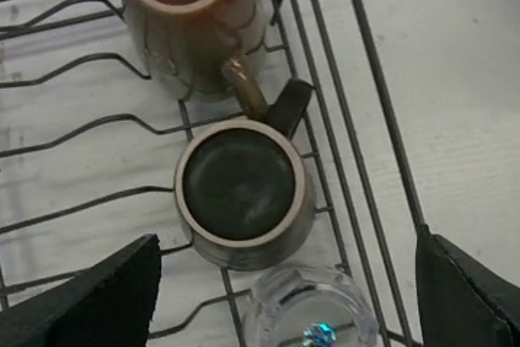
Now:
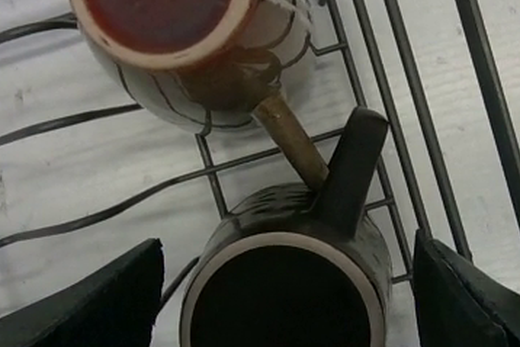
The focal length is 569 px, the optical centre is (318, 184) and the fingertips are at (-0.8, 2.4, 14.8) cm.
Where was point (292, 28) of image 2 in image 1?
[254, 18]
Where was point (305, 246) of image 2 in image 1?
[258, 129]
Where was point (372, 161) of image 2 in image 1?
[301, 102]
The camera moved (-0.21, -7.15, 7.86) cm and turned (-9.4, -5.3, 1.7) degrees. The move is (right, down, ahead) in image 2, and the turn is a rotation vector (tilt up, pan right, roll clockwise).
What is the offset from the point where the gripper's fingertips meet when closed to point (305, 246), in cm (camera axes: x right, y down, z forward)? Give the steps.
In image 1: (258, 129)
Lens distortion: small
With the camera's turn undone = (258, 129) rotated by (9.4, 5.3, -1.7) degrees = (307, 34)
Disparity in y = 34 - 246 = -212 px
Pixels from centre = 34 - 184 = -150 px
Depth = (focal length * move down - pixels from centre * move ahead) / disparity = (569 * (-7.15) - (-150) * 7.86) / (-212) = (-4068.35 - (-1179)) / (-212) = -2889.35 / (-212) = 13.6 cm
Right of the camera = (x - centre x) * depth / focal length = (305 - 318) * 13.6 / 569 = -0.3 cm
Down from the camera = (y - centre y) * depth / focal length = (246 - 184) * 13.6 / 569 = 1.5 cm
Offset = (right, down, depth) - fingertips = (-0.3, 1.5, 13.6) - (-0.8, 2.4, 14.8) = (0.5, -0.9, -1.2) cm
Would closing now pinch that exact spot? maybe
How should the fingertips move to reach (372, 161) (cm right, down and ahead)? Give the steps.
In image 1: (301, 102)
Lens distortion: small
With the camera's turn undone = (301, 102) rotated by (9.4, 5.3, -1.7) degrees = (350, 3)
Disparity in y = 3 - 161 = -158 px
Pixels from centre = 3 - 184 = -181 px
Depth = (focal length * move down - pixels from centre * move ahead) / disparity = (569 * (-7.15) - (-181) * 7.86) / (-158) = (-4068.35 - (-1422.66)) / (-158) = -2645.69 / (-158) = 16.7 cm
Right of the camera = (x - centre x) * depth / focal length = (372 - 318) * 16.7 / 569 = 1.6 cm
Down from the camera = (y - centre y) * depth / focal length = (161 - 184) * 16.7 / 569 = -0.7 cm
Offset = (right, down, depth) - fingertips = (1.6, -0.7, 16.7) - (-0.8, 2.4, 14.8) = (2.4, -3.1, 1.9) cm
Would closing now pinch that exact spot? no
